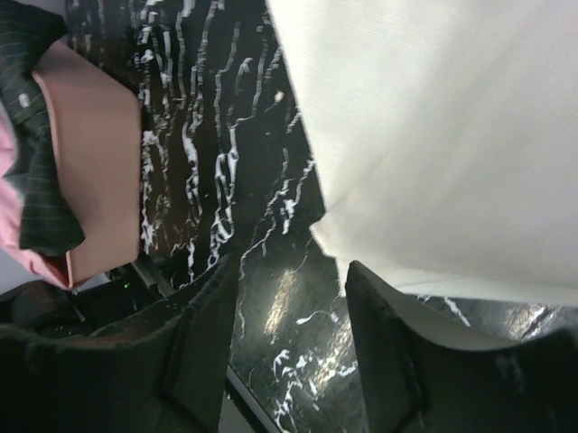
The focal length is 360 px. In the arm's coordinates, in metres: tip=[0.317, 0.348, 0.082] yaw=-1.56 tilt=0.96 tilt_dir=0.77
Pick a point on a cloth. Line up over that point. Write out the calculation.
Cloth: at (438, 105)
Going straight down, the gripper lands at: (372, 236)
Gap right in the image ≈ 0.033 m
Gap up in the image ≈ 0.066 m
Image right, in the arm's axes = (cos(yaw), sin(yaw)) = (cos(-1.56), sin(-1.56)) = (0.011, -1.000)
Image up, in the arm's axes = (-sin(yaw), cos(yaw)) = (1.000, 0.011)
Move = gap right × image right + gap up × image up = 0.033 × (0.011, -1.000) + 0.066 × (1.000, 0.011) = (0.066, -0.032) m
New position = tip + move = (0.317, 0.348) + (0.066, -0.032) = (0.383, 0.316) m
Length of the move = √(0.066² + (-0.032)²) = 0.073 m
Lined up already (within 0.02 m)? 0.073 ≥ 0.02, so no
